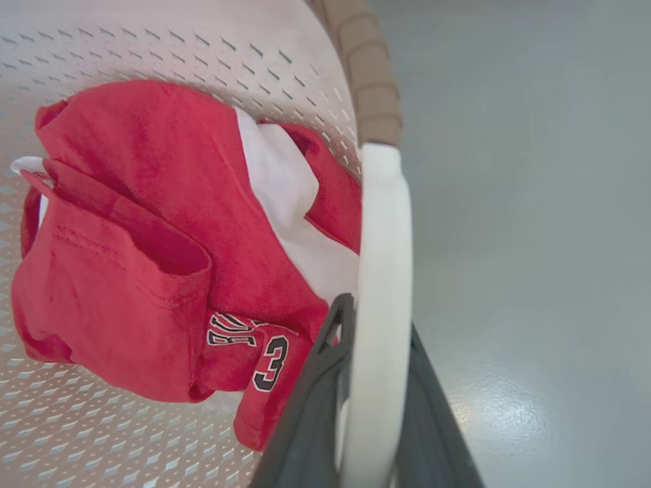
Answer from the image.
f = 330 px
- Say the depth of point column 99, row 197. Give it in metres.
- Around 0.177 metres.
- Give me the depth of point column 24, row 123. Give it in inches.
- 8.0 inches.
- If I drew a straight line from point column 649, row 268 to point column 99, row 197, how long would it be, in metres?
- It comes to 0.303 metres.
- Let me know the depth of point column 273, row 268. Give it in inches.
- Somewhere near 6.5 inches.
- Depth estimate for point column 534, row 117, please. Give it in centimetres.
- 18.3 centimetres, roughly.
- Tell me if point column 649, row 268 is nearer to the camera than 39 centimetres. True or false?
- True.
